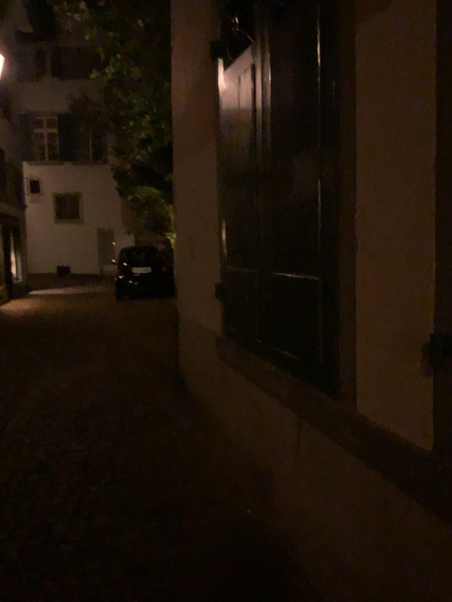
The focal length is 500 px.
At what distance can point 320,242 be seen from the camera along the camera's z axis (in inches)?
79.1

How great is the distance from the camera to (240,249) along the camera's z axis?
9.45ft

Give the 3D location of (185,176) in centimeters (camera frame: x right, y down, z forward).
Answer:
(-29, -86, 369)

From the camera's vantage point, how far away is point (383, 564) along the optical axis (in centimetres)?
168

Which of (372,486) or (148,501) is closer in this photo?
(372,486)

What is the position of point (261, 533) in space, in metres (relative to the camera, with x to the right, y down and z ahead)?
(0.18, 1.22, 2.56)

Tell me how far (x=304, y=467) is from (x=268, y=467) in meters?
0.45

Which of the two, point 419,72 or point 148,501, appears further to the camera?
point 148,501

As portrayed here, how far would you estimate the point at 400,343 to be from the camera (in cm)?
157

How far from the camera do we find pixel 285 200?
2.27 m

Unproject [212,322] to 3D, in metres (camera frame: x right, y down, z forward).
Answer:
(-0.09, 0.20, 3.62)

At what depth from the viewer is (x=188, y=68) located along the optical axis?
11.5ft

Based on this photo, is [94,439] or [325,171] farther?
[94,439]

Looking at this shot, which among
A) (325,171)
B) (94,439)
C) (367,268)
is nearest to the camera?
(367,268)

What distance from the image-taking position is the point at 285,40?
85.3 inches

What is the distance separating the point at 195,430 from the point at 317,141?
104 inches

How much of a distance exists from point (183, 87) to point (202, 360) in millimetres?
1981

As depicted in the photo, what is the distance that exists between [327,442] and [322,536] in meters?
0.41

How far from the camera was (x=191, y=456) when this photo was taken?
350 cm

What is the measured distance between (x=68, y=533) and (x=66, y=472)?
730mm

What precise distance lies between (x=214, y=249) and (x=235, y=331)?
0.84m

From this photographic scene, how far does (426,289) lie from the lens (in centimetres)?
145

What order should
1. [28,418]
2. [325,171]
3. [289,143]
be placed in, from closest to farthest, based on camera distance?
[325,171]
[289,143]
[28,418]
